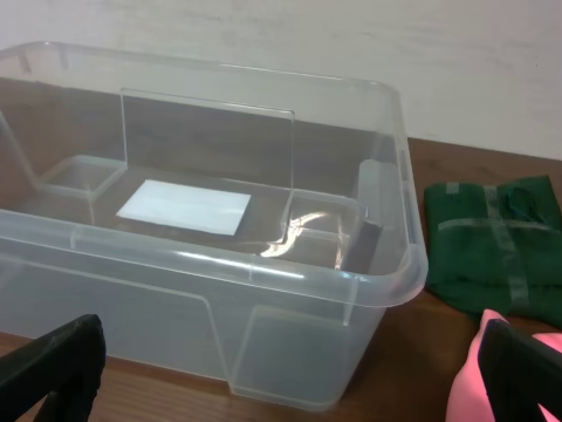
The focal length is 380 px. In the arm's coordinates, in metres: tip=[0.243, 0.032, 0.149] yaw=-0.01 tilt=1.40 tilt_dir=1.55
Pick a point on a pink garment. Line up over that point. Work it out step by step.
Pink garment: pixel (465, 403)
Spot straight below the gripper: below the image
Error right in the image ≈ 0.108 m
Error up in the image ≈ 0.063 m
Image right, in the arm's axes = (cos(yaw), sin(yaw)) = (cos(-0.01), sin(-0.01)) = (1.000, -0.010)
Image up, in the arm's axes = (-sin(yaw), cos(yaw)) = (0.010, 1.000)
Move = error right × image right + error up × image up = 0.108 × (1.000, -0.010) + 0.063 × (0.010, 1.000) = (0.109, 0.062) m
Goal = tip + move = (0.243, 0.032) + (0.109, 0.062) = (0.352, 0.094) m
Distance to move = √(0.109² + 0.062²) = 0.125 m
Lined up to begin with (within 0.02 m)? 0.125 ≥ 0.02, so no
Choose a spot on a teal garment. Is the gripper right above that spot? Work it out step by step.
Teal garment: pixel (512, 267)
Spot straight below the gripper: below the image
Error right in the image ≈ 0.185 m
Error up in the image ≈ 0.173 m
Image right, in the arm's axes = (cos(yaw), sin(yaw)) = (cos(-0.01), sin(-0.01)) = (1.000, -0.010)
Image up, in the arm's axes = (-sin(yaw), cos(yaw)) = (0.010, 1.000)
Move = error right × image right + error up × image up = 0.185 × (1.000, -0.010) + 0.173 × (0.010, 1.000) = (0.187, 0.171) m
Goal = tip + move = (0.243, 0.032) + (0.187, 0.171) = (0.430, 0.203) m
Distance to move = √(0.187² + 0.171²) = 0.253 m
Lined up (within 0.02 m)? 0.253 ≥ 0.02, so no
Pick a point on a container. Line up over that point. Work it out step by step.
Container: pixel (166, 194)
Spot straight below the gripper: below the image
Error right in the image ≈ -0.137 m
Error up in the image ≈ 0.303 m
Image right, in the arm's axes = (cos(yaw), sin(yaw)) = (cos(-0.01), sin(-0.01)) = (1.000, -0.010)
Image up, in the arm's axes = (-sin(yaw), cos(yaw)) = (0.010, 1.000)
Move = error right × image right + error up × image up = -0.137 × (1.000, -0.010) + 0.303 × (0.010, 1.000) = (-0.134, 0.304) m
Goal = tip + move = (0.243, 0.032) + (-0.134, 0.304) = (0.109, 0.336) m
Distance to move = √((-0.134)² + 0.304²) = 0.332 m
Lined up to begin with (within 0.02 m)? 0.332 ≥ 0.02, so no
